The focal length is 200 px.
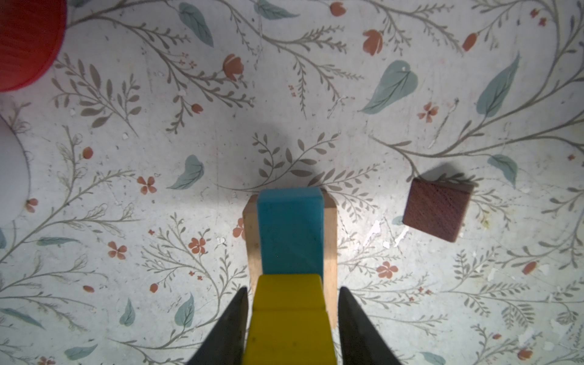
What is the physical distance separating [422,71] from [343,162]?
6.3 cm

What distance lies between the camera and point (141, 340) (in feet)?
0.547

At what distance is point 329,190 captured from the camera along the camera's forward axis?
0.133 metres

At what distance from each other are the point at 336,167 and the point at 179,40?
111 mm

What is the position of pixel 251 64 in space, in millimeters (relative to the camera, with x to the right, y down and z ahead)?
(-23, -62, 114)

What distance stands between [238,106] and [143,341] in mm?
192

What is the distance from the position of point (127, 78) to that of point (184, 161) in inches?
2.03

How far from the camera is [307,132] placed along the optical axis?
124mm

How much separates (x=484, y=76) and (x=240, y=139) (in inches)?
5.64

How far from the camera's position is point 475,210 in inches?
5.35

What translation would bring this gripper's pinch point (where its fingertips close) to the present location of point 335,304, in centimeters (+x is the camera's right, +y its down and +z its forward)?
(2.6, 1.6, 2.7)

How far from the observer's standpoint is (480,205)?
5.32 inches

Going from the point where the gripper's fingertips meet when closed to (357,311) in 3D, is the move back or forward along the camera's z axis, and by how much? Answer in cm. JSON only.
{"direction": "back", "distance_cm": 1.7}

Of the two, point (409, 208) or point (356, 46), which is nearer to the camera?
point (356, 46)

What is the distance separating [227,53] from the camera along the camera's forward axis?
0.370ft

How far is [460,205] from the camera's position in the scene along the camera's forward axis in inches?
4.52

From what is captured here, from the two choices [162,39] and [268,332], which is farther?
[162,39]

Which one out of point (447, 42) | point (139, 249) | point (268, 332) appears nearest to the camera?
point (268, 332)

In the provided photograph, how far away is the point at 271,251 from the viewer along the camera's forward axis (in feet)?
0.311

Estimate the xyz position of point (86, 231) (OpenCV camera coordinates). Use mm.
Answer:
(-142, 31, 141)

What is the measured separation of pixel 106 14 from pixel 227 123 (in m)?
0.079

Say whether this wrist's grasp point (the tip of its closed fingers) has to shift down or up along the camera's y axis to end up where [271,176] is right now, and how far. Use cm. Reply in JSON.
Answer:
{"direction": "up", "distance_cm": 5.5}

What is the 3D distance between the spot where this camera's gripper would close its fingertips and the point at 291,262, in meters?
0.016

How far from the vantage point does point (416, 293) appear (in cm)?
15.3

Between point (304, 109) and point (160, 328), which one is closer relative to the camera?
point (304, 109)

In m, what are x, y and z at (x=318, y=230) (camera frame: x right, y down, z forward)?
(0.012, 0.020, 0.092)

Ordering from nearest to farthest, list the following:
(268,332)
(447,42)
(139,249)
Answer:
(268,332)
(447,42)
(139,249)
